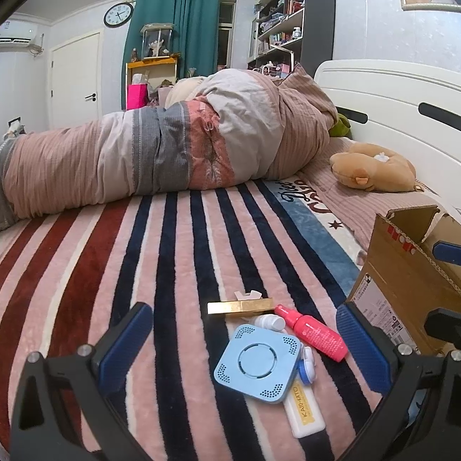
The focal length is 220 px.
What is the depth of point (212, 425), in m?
0.17
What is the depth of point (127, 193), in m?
0.52
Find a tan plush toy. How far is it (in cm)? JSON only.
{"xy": [373, 170], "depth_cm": 46.9}
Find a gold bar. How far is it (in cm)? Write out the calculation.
Location: (240, 307)
Edge pixels: (207, 310), (273, 306)
Apparent size = √((273 − 207)² + (310 − 306)²) = 66 px
Actual size ≈ 8.9 cm
Distance = focal length × actual size ÷ apparent size = 220 × 8.9 ÷ 66 = 29.7 cm
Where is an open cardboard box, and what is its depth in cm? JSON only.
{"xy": [409, 284], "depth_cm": 16.9}
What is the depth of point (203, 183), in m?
0.59
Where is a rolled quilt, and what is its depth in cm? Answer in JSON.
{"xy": [161, 156], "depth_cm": 48.5}
